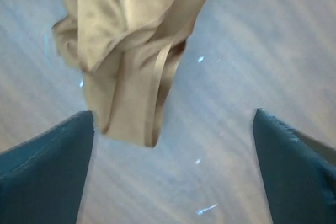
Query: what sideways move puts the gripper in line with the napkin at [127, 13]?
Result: left: 0.045 m
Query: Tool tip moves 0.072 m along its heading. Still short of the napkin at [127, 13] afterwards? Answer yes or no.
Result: yes
